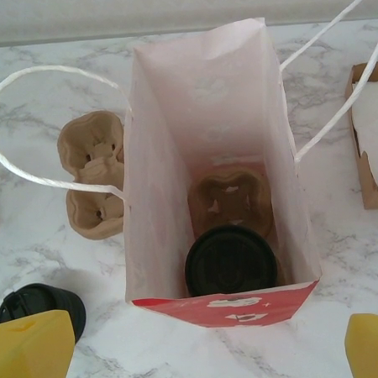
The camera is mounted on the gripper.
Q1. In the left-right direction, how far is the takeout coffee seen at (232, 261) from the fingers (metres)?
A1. 0.021 m to the right

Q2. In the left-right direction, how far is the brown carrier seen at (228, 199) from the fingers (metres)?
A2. 0.026 m to the right

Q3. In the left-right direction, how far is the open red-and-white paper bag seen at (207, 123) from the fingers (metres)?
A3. 0.003 m to the left

